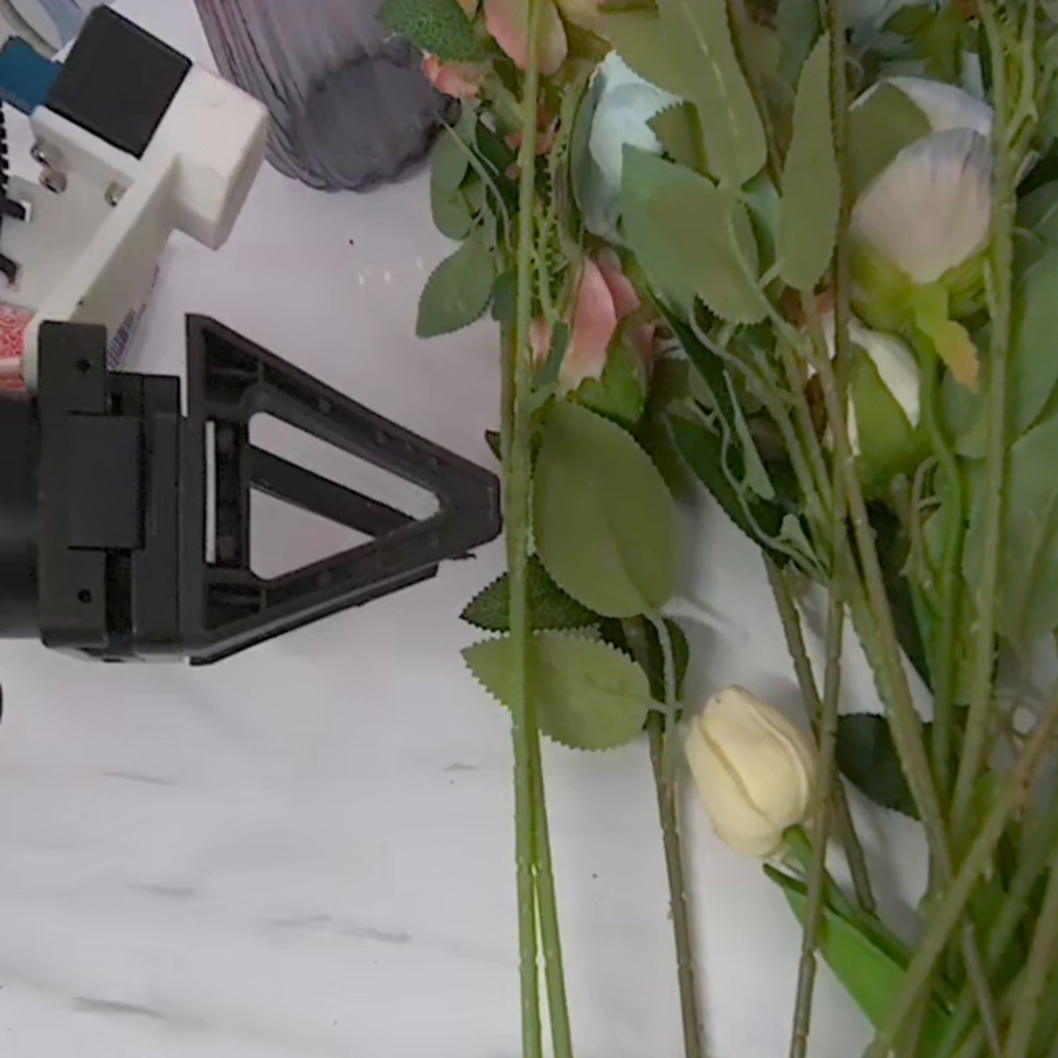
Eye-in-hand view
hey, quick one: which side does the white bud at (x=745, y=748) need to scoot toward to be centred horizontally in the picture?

Left.

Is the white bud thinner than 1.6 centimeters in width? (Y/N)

N.

